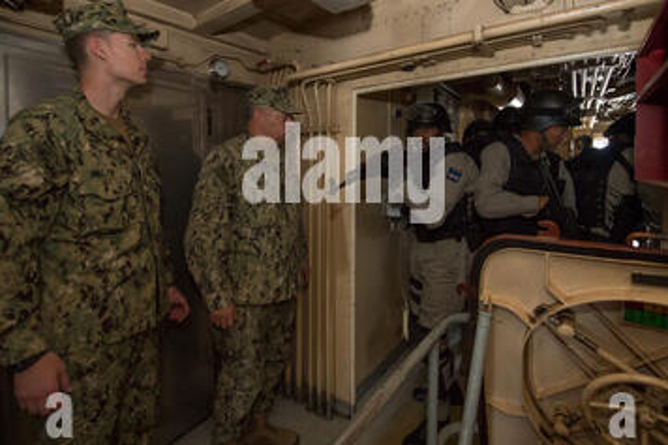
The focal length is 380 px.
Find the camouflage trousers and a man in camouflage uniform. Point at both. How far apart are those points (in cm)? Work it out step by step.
Camouflage trousers: at (250, 365), depth ≈ 152.2 cm
Man in camouflage uniform: at (75, 250), depth ≈ 107.9 cm
Difference across the image ≈ 65.4 cm
Depth difference = 152.2 - 107.9 = 44.3 cm
Total distance = √(difference across the image² + depth difference²) = √(65.4² + 44.3²) = 79.0 cm
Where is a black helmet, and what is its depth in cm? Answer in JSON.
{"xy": [550, 109], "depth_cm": 182.0}
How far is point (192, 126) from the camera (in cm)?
172.7
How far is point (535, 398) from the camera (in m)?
1.135
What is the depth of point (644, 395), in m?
1.039
